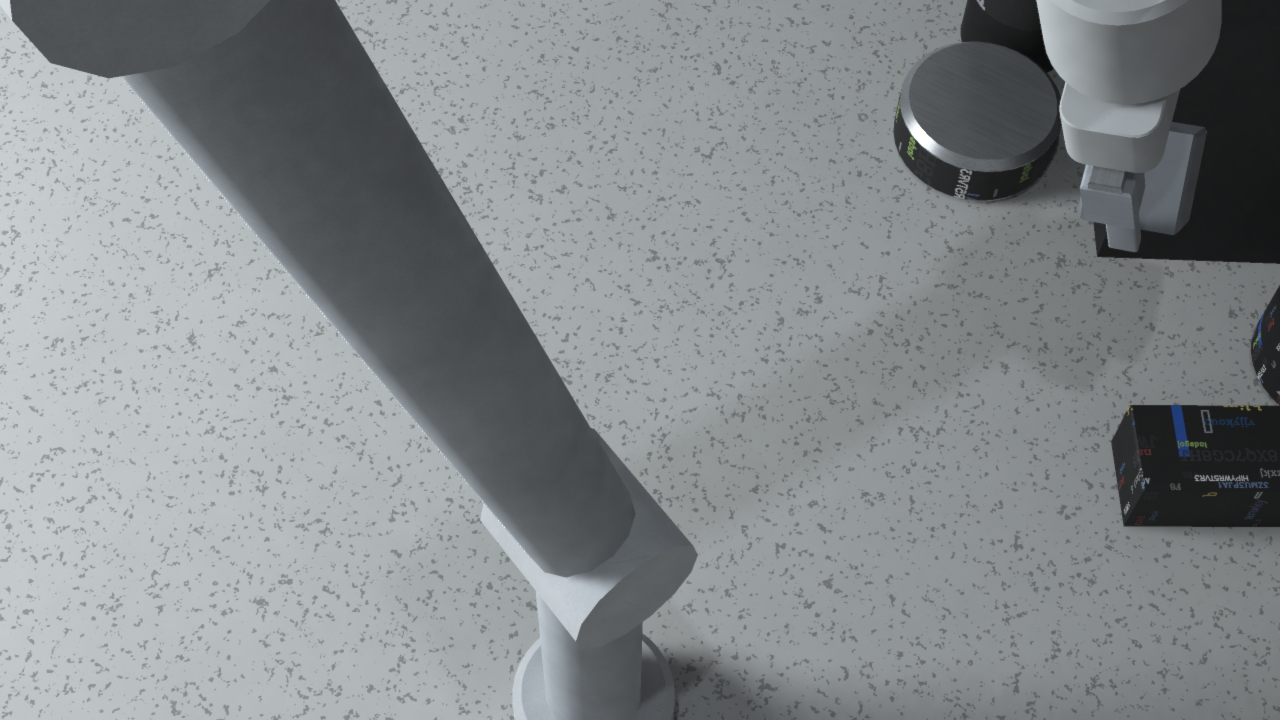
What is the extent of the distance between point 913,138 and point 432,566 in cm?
33.1

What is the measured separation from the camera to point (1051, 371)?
910 mm

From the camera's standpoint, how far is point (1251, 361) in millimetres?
914

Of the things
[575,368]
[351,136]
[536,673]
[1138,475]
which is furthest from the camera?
[575,368]

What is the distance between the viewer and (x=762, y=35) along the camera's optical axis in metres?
1.016

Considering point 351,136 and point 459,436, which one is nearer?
point 351,136

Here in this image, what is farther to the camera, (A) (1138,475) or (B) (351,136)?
(A) (1138,475)

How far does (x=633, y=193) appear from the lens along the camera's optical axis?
96.1 cm

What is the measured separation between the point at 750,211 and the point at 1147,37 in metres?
0.396

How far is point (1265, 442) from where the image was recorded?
84.7cm

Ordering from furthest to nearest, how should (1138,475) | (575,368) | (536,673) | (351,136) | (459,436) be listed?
(575,368), (1138,475), (536,673), (459,436), (351,136)

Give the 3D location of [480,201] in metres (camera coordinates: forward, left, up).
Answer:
(0.958, 0.083, 0.083)

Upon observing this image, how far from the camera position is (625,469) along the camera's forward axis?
0.650m

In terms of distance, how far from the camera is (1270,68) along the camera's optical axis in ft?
2.661

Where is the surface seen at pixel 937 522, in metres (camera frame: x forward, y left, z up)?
(0.867, -0.141, -0.077)

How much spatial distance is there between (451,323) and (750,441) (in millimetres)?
467

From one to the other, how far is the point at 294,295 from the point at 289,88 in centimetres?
60.4

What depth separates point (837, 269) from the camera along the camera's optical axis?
939 mm

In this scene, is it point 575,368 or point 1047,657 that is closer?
point 1047,657

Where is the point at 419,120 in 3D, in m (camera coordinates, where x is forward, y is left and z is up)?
(0.984, 0.118, 0.129)

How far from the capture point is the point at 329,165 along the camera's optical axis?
358 millimetres

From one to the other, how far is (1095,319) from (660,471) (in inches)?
9.33

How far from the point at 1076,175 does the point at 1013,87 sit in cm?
5.9
